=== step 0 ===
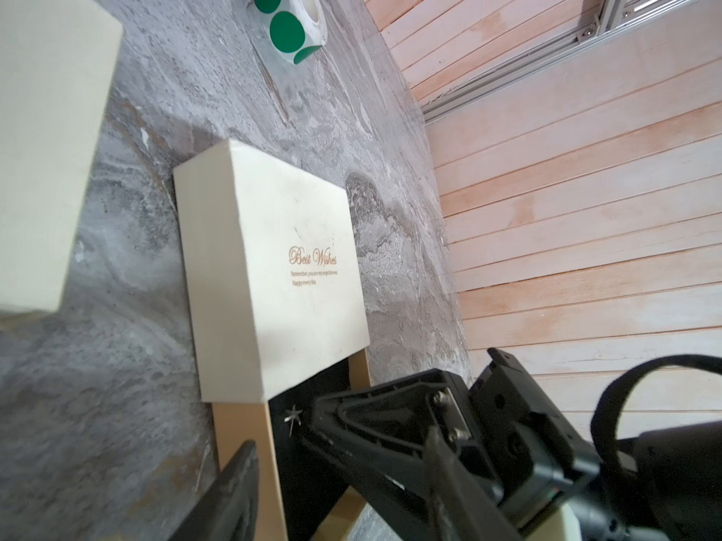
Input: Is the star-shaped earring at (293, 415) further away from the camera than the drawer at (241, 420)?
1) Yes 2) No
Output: 1
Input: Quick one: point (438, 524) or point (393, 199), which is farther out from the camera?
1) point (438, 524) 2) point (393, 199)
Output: 2
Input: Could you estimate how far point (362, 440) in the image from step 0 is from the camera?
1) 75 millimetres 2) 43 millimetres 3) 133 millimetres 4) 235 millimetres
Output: 3
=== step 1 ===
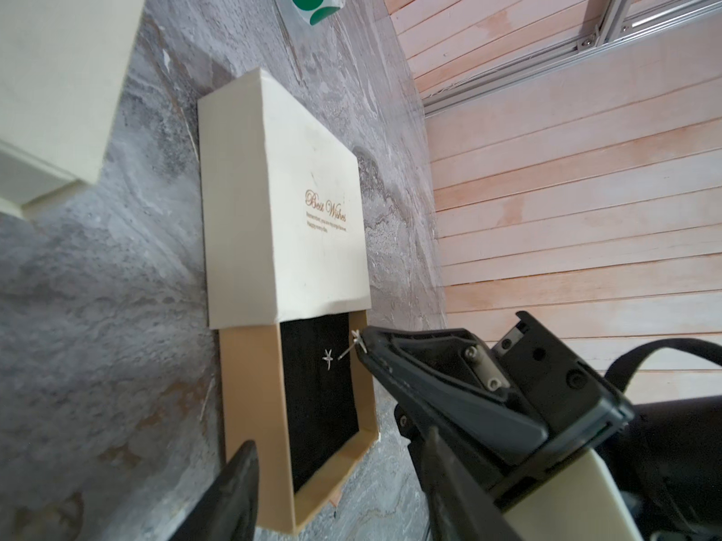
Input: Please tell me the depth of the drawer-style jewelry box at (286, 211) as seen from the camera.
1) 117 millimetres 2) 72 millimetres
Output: 1
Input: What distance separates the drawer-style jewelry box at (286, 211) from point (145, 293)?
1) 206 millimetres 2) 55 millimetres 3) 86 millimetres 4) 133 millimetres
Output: 2
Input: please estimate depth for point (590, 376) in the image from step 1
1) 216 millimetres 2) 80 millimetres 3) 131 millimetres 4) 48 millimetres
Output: 3
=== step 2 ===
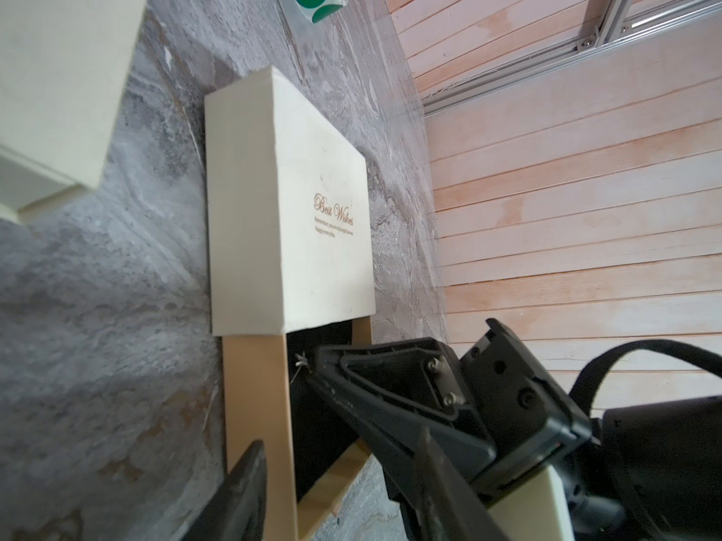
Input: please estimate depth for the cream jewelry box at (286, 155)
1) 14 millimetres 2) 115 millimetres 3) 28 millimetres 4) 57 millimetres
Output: 2
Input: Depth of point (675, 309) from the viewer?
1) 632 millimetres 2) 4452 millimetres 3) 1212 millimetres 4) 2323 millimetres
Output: 1
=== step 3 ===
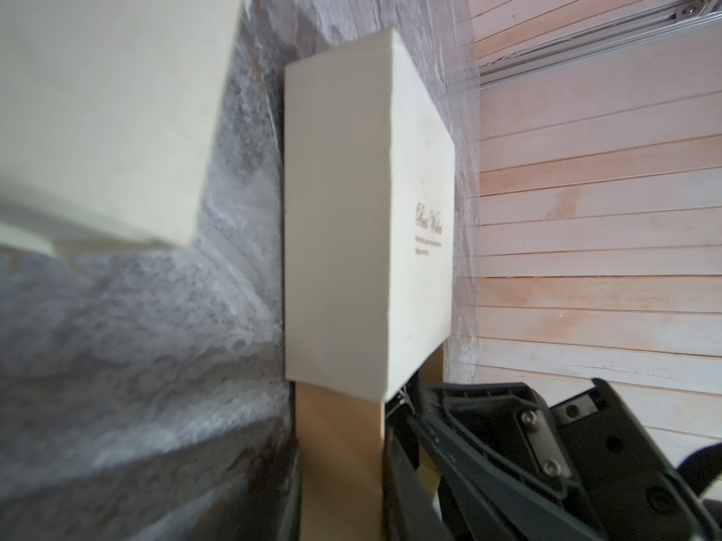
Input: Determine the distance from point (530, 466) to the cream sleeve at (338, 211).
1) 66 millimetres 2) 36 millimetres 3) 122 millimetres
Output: 3
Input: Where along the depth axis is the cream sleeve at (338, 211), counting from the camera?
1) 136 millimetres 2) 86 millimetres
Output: 2
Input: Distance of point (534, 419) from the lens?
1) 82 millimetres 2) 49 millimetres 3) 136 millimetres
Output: 3
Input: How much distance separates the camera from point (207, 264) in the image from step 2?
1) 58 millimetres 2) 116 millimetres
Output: 2
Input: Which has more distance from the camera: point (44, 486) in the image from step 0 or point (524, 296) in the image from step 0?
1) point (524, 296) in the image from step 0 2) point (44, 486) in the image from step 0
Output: 1
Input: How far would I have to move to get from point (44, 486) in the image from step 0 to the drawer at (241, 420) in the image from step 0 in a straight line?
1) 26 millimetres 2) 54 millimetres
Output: 2
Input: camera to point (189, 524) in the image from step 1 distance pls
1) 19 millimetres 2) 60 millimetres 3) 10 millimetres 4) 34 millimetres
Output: 2
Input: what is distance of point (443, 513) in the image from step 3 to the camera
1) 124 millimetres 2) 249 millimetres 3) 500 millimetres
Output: 1
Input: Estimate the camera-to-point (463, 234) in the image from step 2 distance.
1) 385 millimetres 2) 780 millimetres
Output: 2
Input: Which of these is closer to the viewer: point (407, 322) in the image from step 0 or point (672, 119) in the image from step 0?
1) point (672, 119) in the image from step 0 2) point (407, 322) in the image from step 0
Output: 2
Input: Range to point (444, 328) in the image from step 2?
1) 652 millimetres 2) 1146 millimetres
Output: 1
